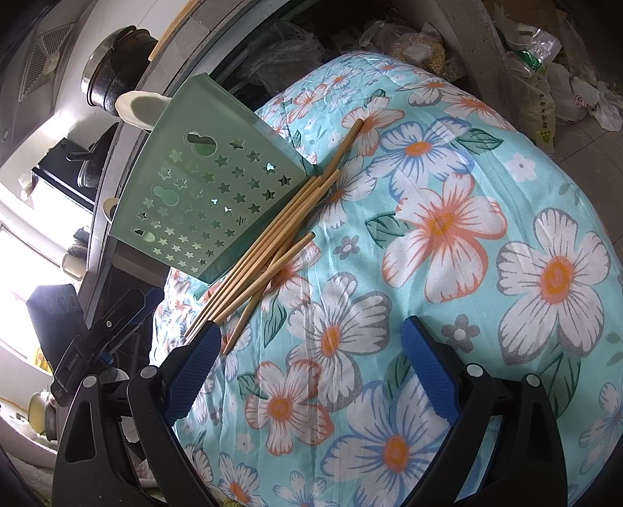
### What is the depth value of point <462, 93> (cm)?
I'd say 13.1cm.

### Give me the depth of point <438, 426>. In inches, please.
Depth: 2.7in.

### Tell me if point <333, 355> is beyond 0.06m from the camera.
Yep

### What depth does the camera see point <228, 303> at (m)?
It's roughly 0.210m from the lens.

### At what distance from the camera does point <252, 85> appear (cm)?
About 68.3cm.

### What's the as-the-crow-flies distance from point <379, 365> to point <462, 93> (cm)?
~21.0cm

